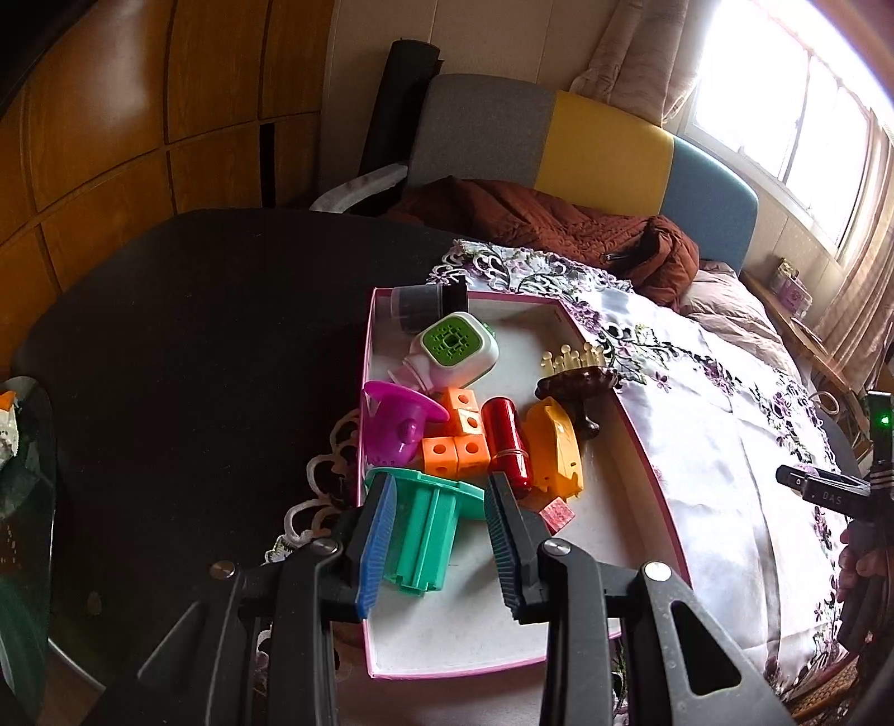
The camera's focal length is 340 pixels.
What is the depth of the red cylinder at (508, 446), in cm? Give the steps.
Real size ≈ 2.3 cm
Edges: (488, 450), (524, 444)
Size in the image = √((524 - 488)² + (450 - 444)²) = 36 px
Depth = focal length × real size / size in the image = 340 × 2.3 / 36 = 21.7 cm
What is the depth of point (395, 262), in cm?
40.6
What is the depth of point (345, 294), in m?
0.347
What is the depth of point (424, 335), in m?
0.245
